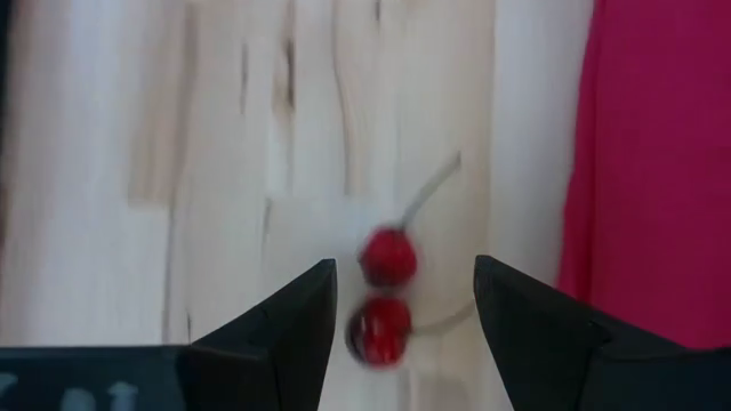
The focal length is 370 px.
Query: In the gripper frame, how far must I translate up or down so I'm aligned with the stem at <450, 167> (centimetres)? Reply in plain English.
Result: For the arm to point straight at the stem at <450, 167>, its up/down shift in the gripper's own frame is 2.4 centimetres up.
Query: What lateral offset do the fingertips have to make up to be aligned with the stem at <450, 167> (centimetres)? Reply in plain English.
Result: The TCP must translate sideways to align with the stem at <450, 167>, by 2.0 centimetres right.
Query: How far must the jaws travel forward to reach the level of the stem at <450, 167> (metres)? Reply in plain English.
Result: The stem at <450, 167> lies ahead of the gripper tips, along the gripper axis, by 0.036 metres.
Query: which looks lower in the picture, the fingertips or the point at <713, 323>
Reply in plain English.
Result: In the picture, the point at <713, 323> appears lower than the fingertips.
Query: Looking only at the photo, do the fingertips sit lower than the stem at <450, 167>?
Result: Yes.
